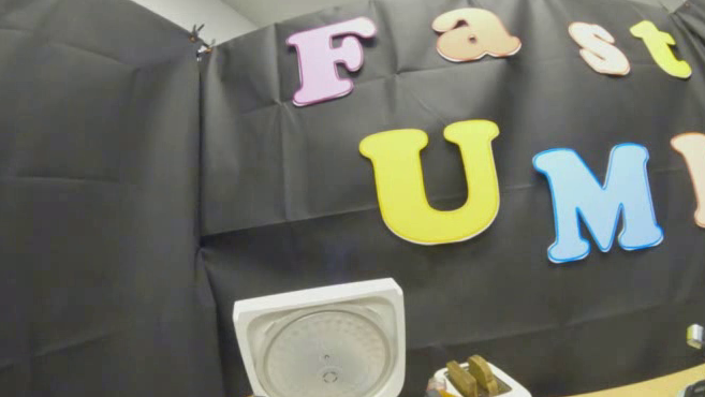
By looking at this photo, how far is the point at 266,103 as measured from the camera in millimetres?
1105

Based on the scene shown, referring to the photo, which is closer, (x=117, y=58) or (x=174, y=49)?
(x=117, y=58)

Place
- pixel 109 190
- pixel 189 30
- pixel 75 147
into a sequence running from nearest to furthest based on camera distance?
pixel 75 147, pixel 109 190, pixel 189 30

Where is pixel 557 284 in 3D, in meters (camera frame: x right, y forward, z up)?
(0.555, 0.774, -0.239)

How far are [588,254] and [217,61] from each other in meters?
1.479

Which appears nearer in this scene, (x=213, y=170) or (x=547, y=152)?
(x=547, y=152)

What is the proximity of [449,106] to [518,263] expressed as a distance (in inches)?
20.62

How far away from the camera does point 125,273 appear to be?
0.731 meters

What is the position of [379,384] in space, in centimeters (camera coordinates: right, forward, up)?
(5.2, 54.0, -38.4)

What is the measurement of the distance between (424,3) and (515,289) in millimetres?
1112

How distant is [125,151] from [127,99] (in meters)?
0.209

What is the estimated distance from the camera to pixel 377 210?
3.039 feet

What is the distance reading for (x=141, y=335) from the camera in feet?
2.310

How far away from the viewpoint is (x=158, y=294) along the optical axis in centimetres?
80.8

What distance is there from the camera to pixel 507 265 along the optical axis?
81.7 cm

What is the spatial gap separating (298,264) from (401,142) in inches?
19.21

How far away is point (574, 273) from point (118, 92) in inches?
56.84

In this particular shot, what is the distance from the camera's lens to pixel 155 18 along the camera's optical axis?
3.312 feet

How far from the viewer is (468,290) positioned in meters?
0.833

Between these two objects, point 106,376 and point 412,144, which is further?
point 412,144

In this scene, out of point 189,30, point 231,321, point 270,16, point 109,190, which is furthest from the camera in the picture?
point 270,16

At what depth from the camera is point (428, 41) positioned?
39.26 inches

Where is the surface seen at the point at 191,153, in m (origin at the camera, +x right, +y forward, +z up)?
(-0.552, 1.091, 0.193)
